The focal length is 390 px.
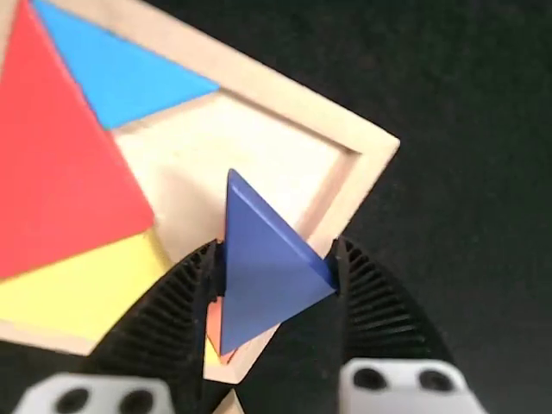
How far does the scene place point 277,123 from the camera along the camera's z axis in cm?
12.9

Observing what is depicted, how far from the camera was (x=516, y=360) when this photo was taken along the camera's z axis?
23.5cm

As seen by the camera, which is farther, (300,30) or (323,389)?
(323,389)

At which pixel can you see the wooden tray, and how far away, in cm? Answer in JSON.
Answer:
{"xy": [293, 103], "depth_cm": 12.5}

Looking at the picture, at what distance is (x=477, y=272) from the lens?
0.189m

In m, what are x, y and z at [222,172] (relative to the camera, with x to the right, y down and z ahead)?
(-0.016, -0.010, 0.134)

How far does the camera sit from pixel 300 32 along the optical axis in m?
0.121

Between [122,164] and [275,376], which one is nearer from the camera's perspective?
[122,164]

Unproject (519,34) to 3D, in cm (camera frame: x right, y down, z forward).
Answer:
(8.9, -6.0, 14.0)

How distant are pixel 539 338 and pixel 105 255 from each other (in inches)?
9.50

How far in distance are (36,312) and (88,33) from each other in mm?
99

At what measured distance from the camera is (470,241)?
0.585 ft

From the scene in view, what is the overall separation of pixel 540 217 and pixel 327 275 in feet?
0.414

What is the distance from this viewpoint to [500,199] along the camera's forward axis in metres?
0.173

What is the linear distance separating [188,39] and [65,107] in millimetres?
39

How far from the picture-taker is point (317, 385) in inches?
7.97

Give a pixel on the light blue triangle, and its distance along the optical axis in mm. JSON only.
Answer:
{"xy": [122, 73], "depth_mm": 108}

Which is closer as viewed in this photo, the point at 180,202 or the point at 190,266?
the point at 190,266

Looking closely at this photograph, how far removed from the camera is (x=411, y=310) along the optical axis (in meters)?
0.094

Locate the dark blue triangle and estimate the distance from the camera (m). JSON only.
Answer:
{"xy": [263, 267], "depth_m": 0.120}

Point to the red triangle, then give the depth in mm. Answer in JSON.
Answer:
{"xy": [61, 154], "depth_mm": 115}
